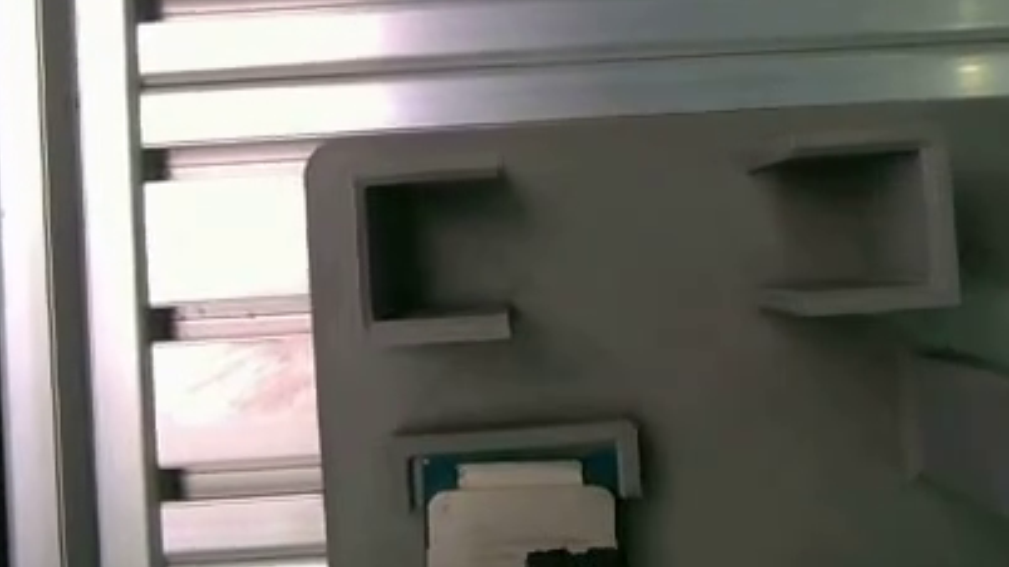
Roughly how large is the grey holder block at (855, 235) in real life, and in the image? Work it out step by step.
Real span ≈ 3.7 cm
Endpoints: (848, 133), (861, 311)
Span in pixels = sqrt((861 - 848)^2 + (311 - 133)^2) = 178 px
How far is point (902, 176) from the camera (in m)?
0.216
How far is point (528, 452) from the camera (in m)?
0.230
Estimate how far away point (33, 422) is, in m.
0.244
